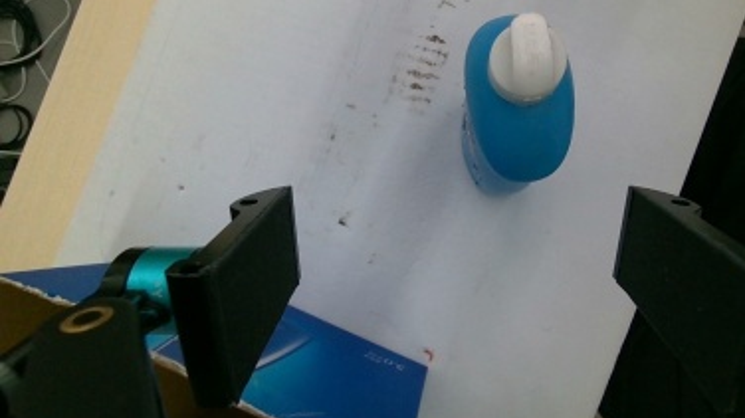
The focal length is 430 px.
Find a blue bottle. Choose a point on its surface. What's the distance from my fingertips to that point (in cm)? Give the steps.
Where the fingertips would meet: at (459, 226), depth ≈ 11.2 cm
Blue bottle: at (518, 70), depth ≈ 17.8 cm
Forward = object depth - fingertip depth = 17.8 - 11.2 = 6.6 cm
Right of the fingertips ≈ 3.1 cm
Down from the fingertips ≈ -6.1 cm
Distance = √(forward² + right² + down²) = √(6.6² + 3.1² + (-6.1)²) = 9.5 cm
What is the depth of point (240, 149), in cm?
38.9
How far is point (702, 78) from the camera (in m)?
0.356
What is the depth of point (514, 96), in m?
0.186
